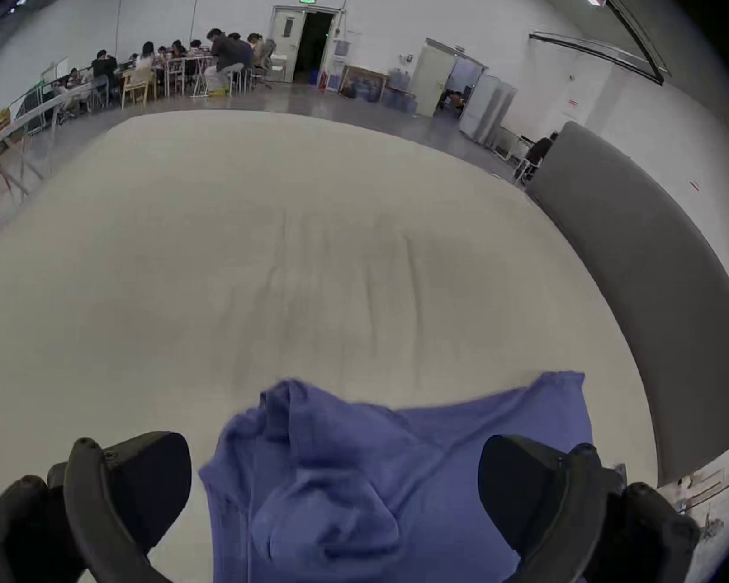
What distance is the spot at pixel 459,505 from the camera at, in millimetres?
About 191 mm.
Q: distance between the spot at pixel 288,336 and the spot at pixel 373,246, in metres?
Around 0.205 m.
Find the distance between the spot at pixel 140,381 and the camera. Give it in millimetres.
Approximately 174 mm.
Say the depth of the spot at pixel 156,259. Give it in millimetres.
Depth: 265 mm.
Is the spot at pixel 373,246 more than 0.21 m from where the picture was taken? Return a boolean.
True
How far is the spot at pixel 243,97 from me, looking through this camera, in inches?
That's 119.1 in.
